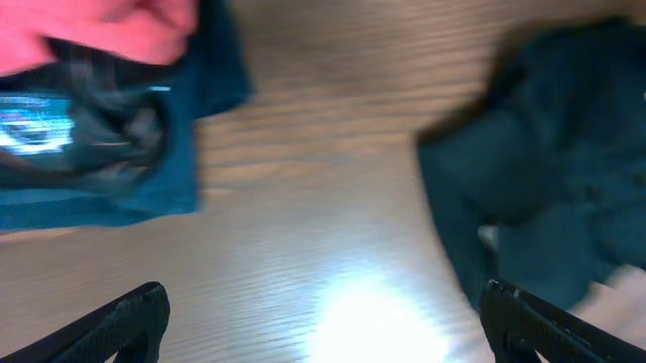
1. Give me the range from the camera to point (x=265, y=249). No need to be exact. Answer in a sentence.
Seen from the camera, point (x=265, y=249) lies at a depth of 286 millimeters.
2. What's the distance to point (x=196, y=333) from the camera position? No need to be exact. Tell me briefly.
The camera is separated from point (x=196, y=333) by 284 millimeters.
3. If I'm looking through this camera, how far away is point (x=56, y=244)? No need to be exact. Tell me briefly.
Point (x=56, y=244) appears at a camera distance of 274 millimeters.
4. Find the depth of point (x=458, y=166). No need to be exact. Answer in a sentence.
The estimated depth of point (x=458, y=166) from the camera is 293 millimeters.
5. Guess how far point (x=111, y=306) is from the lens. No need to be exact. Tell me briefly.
The camera is separated from point (x=111, y=306) by 75 millimeters.
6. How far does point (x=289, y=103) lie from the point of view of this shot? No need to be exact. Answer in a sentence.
The distance from the camera to point (x=289, y=103) comes out to 283 millimeters.
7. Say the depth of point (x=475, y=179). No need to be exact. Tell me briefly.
In camera coordinates, point (x=475, y=179) has a depth of 291 millimeters.
